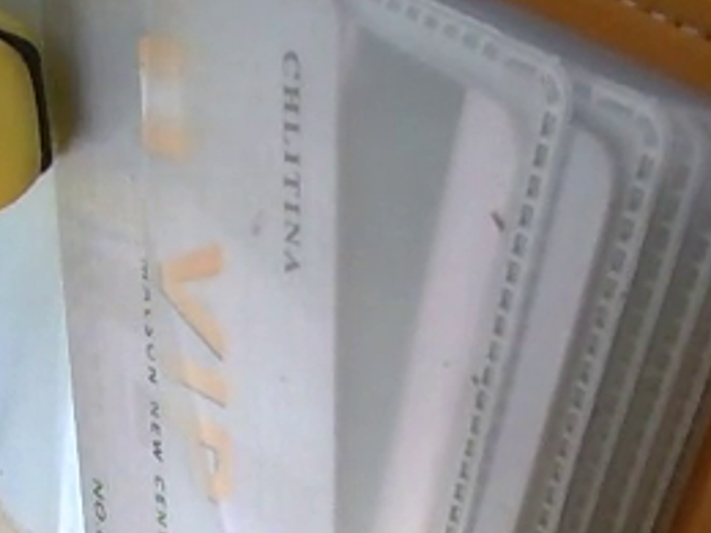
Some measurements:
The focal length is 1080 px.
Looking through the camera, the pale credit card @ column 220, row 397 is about 4.3 in away.
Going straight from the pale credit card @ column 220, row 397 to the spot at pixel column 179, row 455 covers 0.5 in.
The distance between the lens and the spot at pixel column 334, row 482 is 3.7 in.
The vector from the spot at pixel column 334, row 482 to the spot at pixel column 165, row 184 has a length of 1.4 in.
